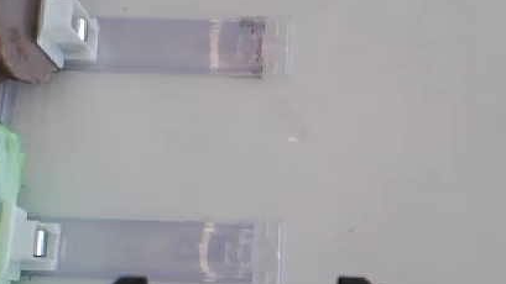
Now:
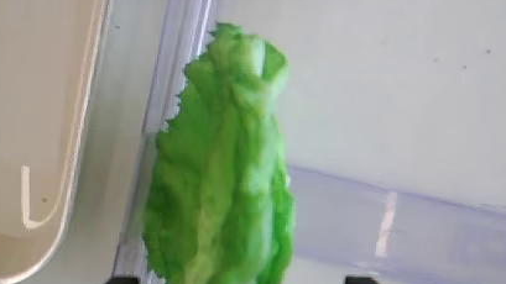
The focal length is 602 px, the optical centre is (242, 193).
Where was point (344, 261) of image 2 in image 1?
[103, 273]
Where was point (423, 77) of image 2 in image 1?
[132, 150]
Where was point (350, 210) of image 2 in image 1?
[102, 238]
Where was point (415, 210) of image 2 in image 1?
[142, 230]
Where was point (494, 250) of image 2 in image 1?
[196, 246]
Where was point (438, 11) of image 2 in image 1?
[133, 114]
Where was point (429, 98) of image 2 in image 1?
[138, 161]
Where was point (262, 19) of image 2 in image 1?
[33, 134]
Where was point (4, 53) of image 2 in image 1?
out of view
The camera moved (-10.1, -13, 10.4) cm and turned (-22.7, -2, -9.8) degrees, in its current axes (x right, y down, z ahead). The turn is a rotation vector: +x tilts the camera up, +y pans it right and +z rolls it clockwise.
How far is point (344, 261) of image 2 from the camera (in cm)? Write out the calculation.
In image 1: (103, 273)
Lens distortion: small
With the camera's turn undone = (103, 273) rotated by (22.7, 2, 9.8) degrees = (130, 7)
Disparity in y = 7 - 261 = -254 px
Pixels from centre = 7 - 193 = -186 px
Depth = (focal length · move down - pixels from centre · move ahead) / disparity = (602 · (-13) - (-186) · 10.4) / (-254) = (-7826 - (-1934.4)) / (-254) = -5891.6 / (-254) = 23.2 cm
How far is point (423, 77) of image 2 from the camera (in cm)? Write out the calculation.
In image 1: (132, 150)
Lens distortion: small
With the camera's turn undone = (132, 150) rotated by (22.7, 2, 9.8) degrees = (174, -128)
Disparity in x = 174 - 423 = -249 px
Pixels from centre = 174 - 242 = -68 px
Depth = (focal length · move right - pixels from centre · move ahead) / disparity = (602 · (-10.1) - (-68) · 10.4) / (-249) = (-6080.2 - (-707.2)) / (-249) = -5373 / (-249) = 21.6 cm
